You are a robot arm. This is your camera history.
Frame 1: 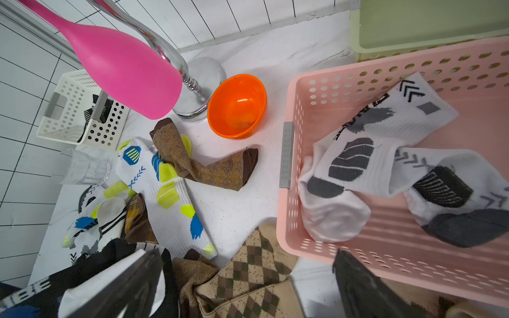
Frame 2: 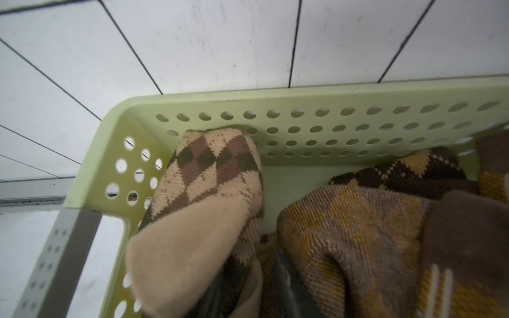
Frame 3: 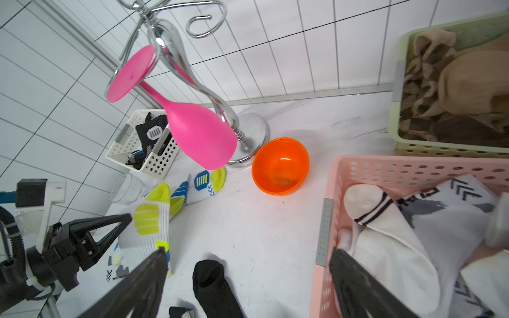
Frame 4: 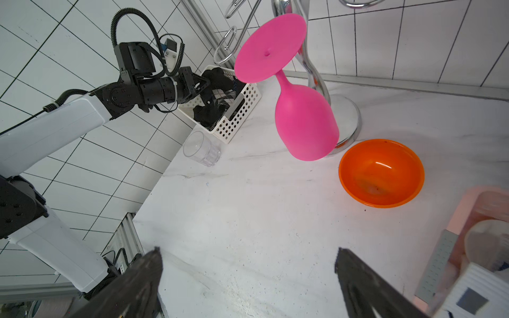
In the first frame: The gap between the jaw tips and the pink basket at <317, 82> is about 22.9 centimeters.
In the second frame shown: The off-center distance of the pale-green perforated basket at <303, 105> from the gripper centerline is 3.2 centimeters right.
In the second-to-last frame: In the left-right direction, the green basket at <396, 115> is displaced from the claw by 21.1 centimeters right.
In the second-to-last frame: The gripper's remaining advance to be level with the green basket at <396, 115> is 19.1 centimeters.
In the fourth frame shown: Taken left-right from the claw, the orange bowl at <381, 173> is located 24.0 centimeters right.
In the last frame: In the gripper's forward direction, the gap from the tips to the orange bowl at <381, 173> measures 21.5 centimeters.
